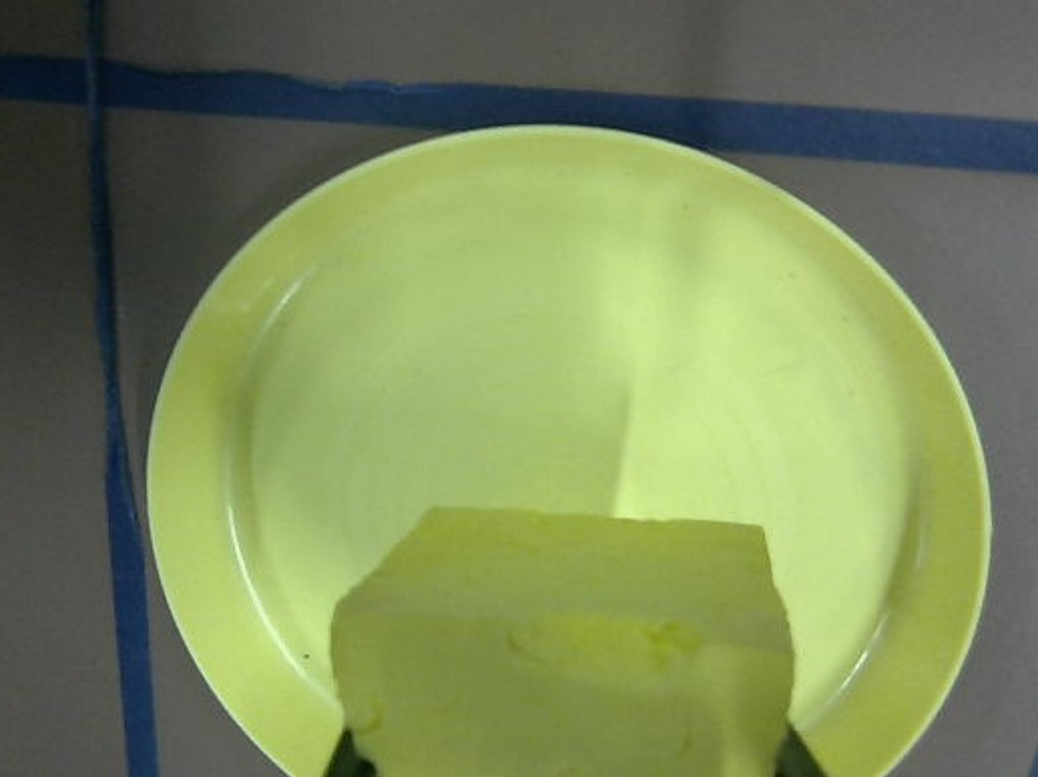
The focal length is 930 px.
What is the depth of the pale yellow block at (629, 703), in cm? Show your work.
Physical size ~ 5.9 cm
Opposite edges: (344, 703), (788, 703)
Size in the image = 788 - 344 = 444 px
Distance from the camera = focal length * physical size / size in the image = 930 * 5.9 / 444 = 12.4 cm
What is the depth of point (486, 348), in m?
0.214
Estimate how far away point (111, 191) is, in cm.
22.1
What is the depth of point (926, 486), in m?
0.206
